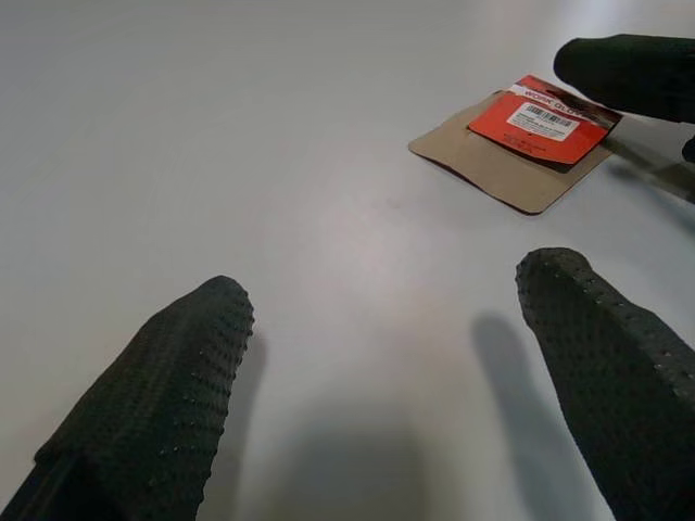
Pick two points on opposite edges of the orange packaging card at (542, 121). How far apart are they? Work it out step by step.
Actual size ≈ 5.1 cm
Edges: (496, 101), (595, 144)
Apparent size = √((595 − 496)² + (144 − 101)²) = 108 px
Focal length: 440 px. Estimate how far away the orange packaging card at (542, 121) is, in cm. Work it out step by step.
Distance from the camera = focal length × actual size ÷ apparent size = 440 × 5.1 ÷ 108 = 20.8 cm
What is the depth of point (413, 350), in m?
0.130
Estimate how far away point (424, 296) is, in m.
0.143
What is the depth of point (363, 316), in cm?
13.7
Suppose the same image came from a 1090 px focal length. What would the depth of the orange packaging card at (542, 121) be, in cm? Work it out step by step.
Distance from the camera = focal length × actual size ÷ apparent size = 1090 × 5.1 ÷ 108 = 51.5 cm
